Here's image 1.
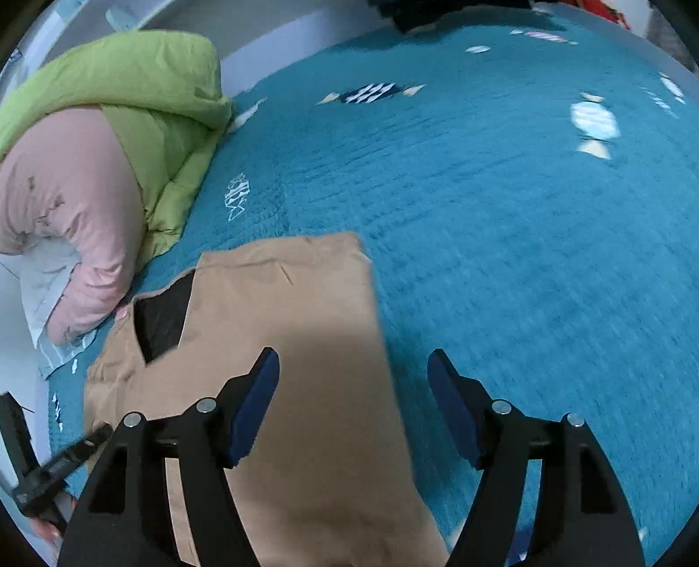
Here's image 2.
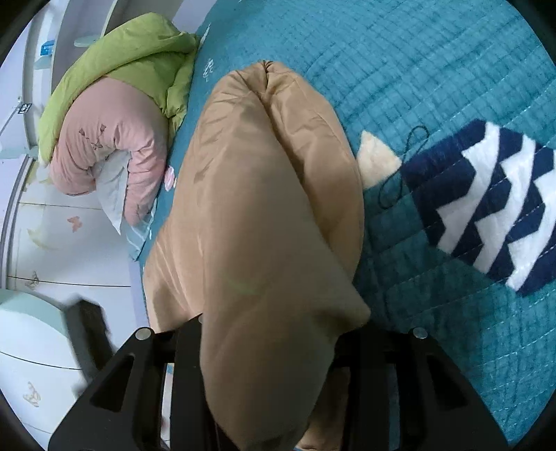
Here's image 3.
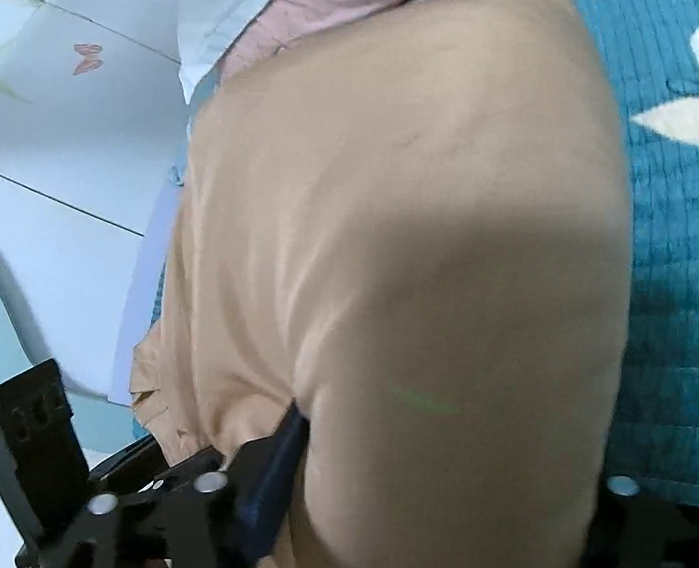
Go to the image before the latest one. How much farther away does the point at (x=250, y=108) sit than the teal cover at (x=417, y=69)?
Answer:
5.6 cm
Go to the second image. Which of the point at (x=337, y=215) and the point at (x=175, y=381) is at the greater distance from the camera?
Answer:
the point at (x=337, y=215)
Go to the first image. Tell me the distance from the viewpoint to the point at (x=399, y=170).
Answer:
24.3 cm
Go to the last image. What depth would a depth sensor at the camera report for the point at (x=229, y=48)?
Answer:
43.4 cm
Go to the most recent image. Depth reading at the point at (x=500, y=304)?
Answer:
7.1 cm
